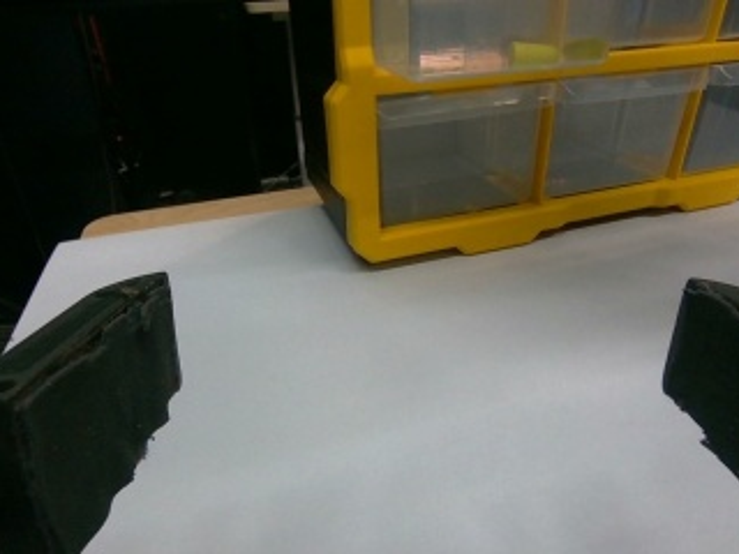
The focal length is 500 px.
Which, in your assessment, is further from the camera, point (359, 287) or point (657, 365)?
point (359, 287)

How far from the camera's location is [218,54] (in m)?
1.544

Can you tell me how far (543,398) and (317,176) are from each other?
0.230 metres

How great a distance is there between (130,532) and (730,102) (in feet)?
1.487

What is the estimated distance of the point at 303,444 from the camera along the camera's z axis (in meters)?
0.208

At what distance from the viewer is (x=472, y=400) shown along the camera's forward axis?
0.227 metres

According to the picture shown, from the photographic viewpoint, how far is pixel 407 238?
1.046 feet

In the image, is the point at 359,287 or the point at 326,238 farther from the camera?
the point at 326,238

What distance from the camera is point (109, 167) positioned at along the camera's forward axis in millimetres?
1313

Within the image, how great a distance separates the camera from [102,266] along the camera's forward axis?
1.146ft

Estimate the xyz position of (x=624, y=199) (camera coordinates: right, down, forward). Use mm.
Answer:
(188, -57, 366)

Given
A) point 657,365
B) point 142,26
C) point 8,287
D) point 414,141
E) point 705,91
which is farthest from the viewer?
point 142,26

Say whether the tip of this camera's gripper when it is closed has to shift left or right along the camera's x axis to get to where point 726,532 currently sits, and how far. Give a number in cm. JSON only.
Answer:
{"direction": "right", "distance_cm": 11.1}

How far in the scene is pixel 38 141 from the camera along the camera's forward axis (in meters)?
1.107

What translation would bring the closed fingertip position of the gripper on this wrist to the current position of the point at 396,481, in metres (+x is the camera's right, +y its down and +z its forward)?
(0.000, 0.071, 0.078)

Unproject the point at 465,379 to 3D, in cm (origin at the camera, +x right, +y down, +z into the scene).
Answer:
(4.6, 4.9, 23.7)

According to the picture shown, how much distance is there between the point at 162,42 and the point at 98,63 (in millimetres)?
253

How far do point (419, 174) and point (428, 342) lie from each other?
11.0 centimetres

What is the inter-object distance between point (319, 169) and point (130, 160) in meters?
1.630

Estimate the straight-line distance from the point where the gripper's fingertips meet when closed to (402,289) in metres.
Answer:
0.196

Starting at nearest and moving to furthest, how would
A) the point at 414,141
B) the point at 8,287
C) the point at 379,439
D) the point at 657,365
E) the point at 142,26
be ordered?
the point at 379,439
the point at 657,365
the point at 414,141
the point at 8,287
the point at 142,26

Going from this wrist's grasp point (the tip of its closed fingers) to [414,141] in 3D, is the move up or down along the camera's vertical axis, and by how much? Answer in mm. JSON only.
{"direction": "up", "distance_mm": 88}

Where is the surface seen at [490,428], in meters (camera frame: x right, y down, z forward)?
(0.052, 0.064, 0.212)

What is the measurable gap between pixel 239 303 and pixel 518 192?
0.654ft

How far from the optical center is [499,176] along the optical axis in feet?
1.089

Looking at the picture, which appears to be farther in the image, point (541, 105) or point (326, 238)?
point (326, 238)

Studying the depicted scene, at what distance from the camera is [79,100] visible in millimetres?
1221
